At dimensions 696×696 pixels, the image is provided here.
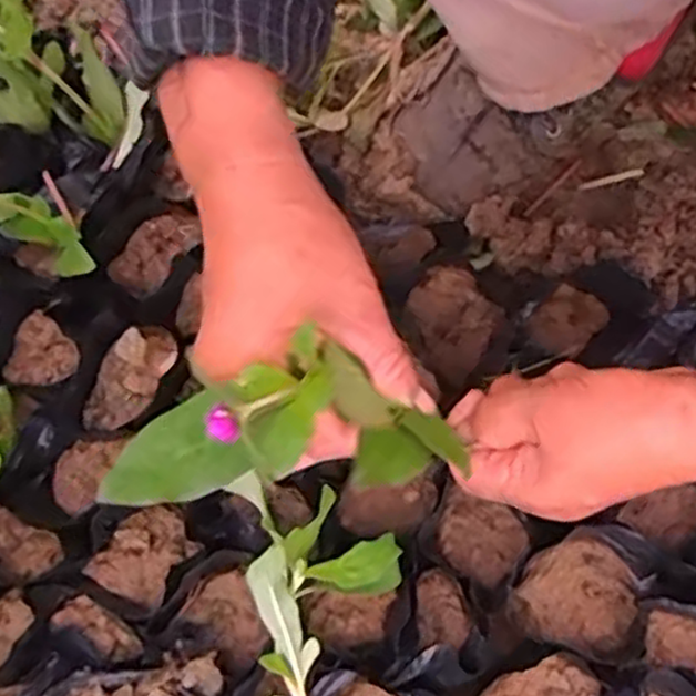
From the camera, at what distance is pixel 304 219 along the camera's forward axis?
0.324 m

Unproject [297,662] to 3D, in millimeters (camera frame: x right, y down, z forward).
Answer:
(-27, 167, 436)

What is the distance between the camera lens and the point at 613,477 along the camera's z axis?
34.1 cm

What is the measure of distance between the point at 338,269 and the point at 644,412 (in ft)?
0.439

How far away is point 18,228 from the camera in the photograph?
1.653 ft

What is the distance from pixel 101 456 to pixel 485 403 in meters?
0.253

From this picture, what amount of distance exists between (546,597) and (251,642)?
17.4 centimetres

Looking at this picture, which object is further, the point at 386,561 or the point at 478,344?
the point at 478,344

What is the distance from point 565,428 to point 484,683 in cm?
17.6

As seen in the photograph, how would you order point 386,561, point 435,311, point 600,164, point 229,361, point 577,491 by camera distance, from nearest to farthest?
point 229,361 < point 577,491 < point 386,561 < point 435,311 < point 600,164

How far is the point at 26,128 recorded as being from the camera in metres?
0.533

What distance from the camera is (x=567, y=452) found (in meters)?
0.343

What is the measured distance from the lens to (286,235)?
0.322m

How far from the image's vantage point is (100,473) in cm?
50.5

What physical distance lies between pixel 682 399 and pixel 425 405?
10.3 cm

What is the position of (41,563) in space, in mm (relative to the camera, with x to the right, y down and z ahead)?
(-182, 128, 495)

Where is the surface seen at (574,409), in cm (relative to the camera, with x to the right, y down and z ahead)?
(9.3, 2.5, 34.1)

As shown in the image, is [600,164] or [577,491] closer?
[577,491]

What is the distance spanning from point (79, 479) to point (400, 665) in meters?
0.222

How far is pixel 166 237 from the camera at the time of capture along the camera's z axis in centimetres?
53.2

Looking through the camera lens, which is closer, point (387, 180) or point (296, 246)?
point (296, 246)

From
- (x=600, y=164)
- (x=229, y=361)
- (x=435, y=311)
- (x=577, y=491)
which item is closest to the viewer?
(x=229, y=361)

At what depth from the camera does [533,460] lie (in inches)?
14.00
